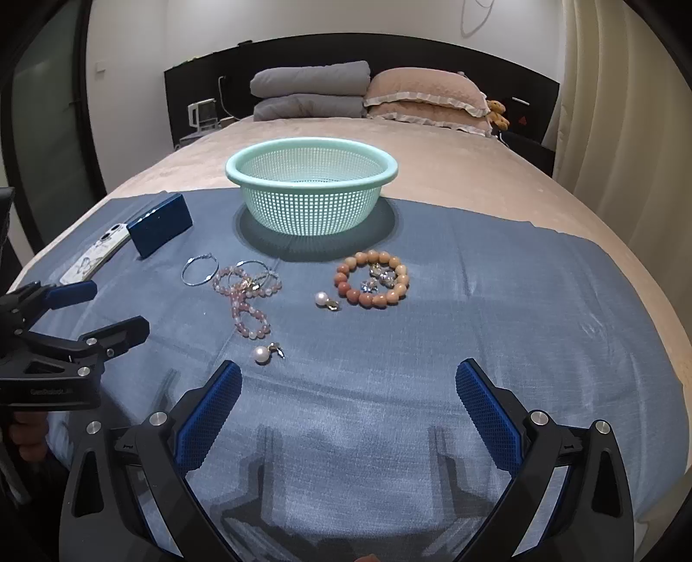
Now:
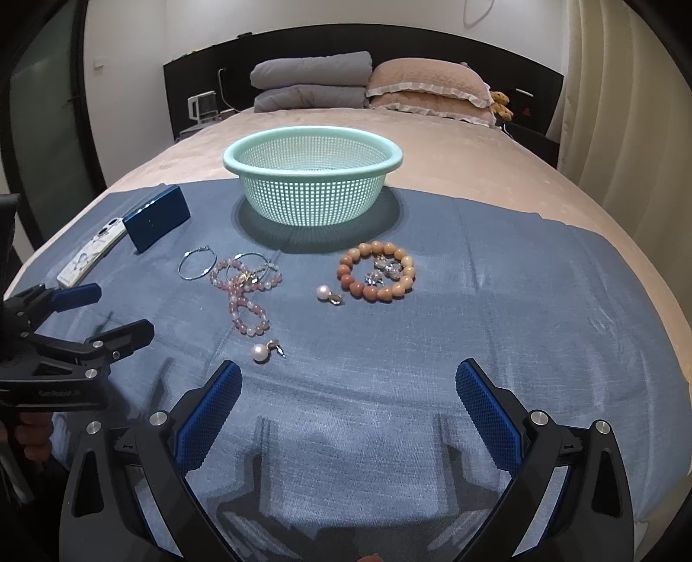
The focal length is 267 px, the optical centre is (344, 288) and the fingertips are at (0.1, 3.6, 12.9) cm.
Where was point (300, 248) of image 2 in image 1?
[299, 256]
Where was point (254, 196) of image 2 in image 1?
[255, 206]
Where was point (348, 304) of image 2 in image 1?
[345, 309]
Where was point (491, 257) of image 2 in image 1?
[483, 264]
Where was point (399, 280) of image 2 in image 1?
[394, 288]
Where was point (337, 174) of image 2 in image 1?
[335, 186]
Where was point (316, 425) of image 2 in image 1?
[314, 422]
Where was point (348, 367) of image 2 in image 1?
[345, 368]
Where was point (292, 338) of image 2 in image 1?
[291, 341]
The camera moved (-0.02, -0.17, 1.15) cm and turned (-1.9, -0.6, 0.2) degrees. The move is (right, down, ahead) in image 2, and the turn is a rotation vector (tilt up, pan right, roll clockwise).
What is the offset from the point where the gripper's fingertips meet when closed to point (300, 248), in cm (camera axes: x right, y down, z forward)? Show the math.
Match in image 1: (299, 256)
Lens distortion: small
Corrected for the turn = (299, 256) rotated by (1.9, 0.6, -0.2) degrees = (302, 247)
Shift in x = 302 − 300 = 2 px, too small to triangulate
Estimated depth ≈ 25.9 cm
Right of the camera = (x − centre x) × depth / focal length = (300 − 344) × 25.9 / 267 = -4.3 cm
Down from the camera = (y − centre y) × depth / focal length = (248 − 288) × 25.9 / 267 = -3.9 cm
Offset = (right, down, depth) − fingertips = (-4.3, -3.9, 25.9) − (0.1, 3.6, 12.9) = (-4.4, -7.5, 13.0) cm
If I closed now, would that point be between the fingertips? no
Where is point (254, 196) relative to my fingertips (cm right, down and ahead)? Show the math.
Match in image 1: (255, 206)
Lens distortion: small
Corrected for the turn = (255, 206) rotated by (1.9, 0.6, -0.2) degrees = (257, 197)
Shift in x = 257 − 254 = 3 px, too small to triangulate
Estimated depth ≈ 24.8 cm
Right of the camera ≈ -9.1 cm
Down from the camera ≈ -9.3 cm
Offset = (right, down, depth) − fingertips = (-9.1, -9.3, 24.8) − (0.1, 3.6, 12.9) = (-9.2, -12.9, 11.9) cm
If I closed now, would that point be between the fingertips? no
